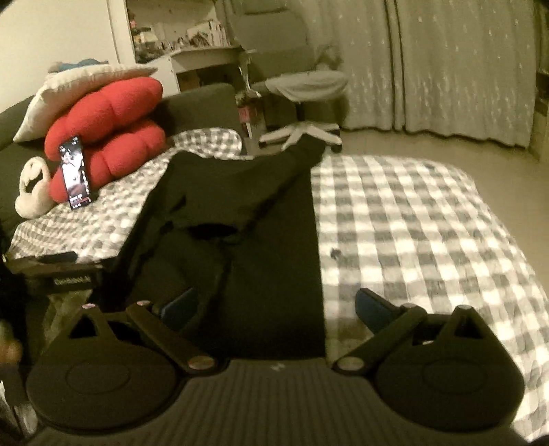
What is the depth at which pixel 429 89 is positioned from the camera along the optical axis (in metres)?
1.246

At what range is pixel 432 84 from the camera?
1.218 meters

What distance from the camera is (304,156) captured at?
0.344 m

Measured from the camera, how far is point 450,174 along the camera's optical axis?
0.280m

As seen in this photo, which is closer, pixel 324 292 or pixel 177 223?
pixel 324 292

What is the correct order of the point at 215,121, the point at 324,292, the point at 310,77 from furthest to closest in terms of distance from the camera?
the point at 310,77
the point at 215,121
the point at 324,292

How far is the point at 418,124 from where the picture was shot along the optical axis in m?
1.427

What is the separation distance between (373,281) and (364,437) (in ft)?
0.506

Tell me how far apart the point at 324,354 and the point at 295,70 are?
5.296ft

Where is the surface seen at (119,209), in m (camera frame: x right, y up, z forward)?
(-0.241, 0.030, 0.338)

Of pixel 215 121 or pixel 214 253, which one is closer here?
pixel 214 253

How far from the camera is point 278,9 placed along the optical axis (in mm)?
1210

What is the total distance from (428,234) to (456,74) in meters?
1.674

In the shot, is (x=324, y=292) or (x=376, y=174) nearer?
(x=324, y=292)

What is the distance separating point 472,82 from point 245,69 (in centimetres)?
146.6

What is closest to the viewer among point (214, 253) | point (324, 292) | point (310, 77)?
point (324, 292)

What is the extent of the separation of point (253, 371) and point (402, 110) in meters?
1.800

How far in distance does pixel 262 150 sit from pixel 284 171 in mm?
1309

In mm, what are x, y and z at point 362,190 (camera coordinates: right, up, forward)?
(98, 44, 277)

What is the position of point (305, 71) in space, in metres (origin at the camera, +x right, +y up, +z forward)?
(0.184, 0.989, 1.382)

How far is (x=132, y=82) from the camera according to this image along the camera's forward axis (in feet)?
1.520

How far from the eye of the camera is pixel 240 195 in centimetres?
28.4

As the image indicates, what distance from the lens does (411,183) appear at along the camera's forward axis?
0.905 feet
